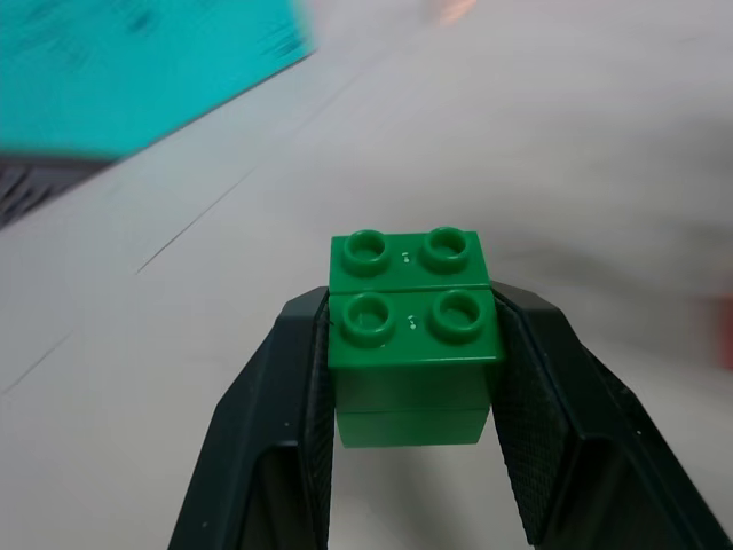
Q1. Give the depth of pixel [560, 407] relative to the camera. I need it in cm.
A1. Roughly 6.0 cm.

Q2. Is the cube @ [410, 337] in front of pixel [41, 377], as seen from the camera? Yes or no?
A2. Yes.

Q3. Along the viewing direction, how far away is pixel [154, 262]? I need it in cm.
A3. Roughly 25.6 cm.

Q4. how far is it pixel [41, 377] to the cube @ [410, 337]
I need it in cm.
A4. Roughly 21.8 cm.

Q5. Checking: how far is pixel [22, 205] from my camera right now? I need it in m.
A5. Roughly 0.342 m.

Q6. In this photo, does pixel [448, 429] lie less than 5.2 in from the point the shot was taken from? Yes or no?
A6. Yes.

